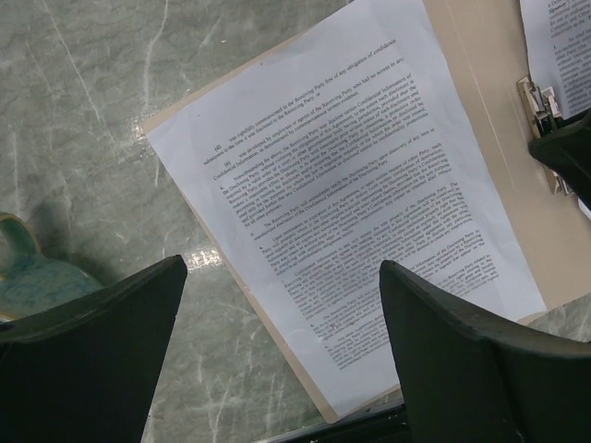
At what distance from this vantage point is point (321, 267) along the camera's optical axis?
297 millimetres

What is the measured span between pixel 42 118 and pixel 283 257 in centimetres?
20.1

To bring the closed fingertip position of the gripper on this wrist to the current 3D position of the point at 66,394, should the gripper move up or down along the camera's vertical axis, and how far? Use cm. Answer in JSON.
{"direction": "down", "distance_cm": 1.8}

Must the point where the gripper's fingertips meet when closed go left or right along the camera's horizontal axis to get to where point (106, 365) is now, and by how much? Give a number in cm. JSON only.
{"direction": "left", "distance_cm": 4.1}

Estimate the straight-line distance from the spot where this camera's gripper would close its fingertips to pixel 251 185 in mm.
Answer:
138

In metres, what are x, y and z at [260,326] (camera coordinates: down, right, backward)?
(0.087, -0.028, -0.306)

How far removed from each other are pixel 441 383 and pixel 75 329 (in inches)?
3.34

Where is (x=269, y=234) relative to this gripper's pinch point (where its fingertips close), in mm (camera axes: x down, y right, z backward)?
(-9, -14, -137)

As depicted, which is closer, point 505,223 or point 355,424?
point 505,223

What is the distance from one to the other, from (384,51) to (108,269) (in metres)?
0.267

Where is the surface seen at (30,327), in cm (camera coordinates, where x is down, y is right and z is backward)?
(2.2, -5.6, -7.7)

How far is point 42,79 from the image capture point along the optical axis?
0.246 meters

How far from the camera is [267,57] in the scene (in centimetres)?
25.5

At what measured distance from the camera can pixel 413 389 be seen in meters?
0.108

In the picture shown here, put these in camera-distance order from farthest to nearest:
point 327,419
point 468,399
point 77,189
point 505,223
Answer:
point 327,419
point 505,223
point 77,189
point 468,399

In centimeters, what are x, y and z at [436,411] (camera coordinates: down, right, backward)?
(4.7, 3.6, -9.0)

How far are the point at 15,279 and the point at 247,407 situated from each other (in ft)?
0.700

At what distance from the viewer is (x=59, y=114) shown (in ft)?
0.829

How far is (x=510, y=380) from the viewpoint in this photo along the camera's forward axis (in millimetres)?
60

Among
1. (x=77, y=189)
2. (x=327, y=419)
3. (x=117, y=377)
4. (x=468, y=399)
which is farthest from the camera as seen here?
(x=327, y=419)

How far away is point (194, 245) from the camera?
284 mm

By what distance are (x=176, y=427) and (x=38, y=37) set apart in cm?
32.8

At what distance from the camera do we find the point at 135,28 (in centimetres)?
24.4

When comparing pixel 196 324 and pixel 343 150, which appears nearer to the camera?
pixel 343 150

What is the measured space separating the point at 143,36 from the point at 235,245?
162mm

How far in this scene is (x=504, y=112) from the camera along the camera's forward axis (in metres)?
0.279

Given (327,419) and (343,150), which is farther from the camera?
(327,419)
